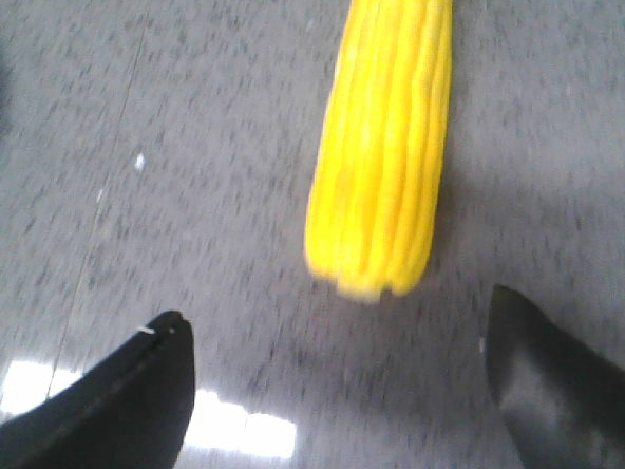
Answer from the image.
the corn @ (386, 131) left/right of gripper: right
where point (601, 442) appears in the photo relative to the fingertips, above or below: below
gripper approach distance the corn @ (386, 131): 10.2 centimeters
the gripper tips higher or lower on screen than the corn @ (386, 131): lower
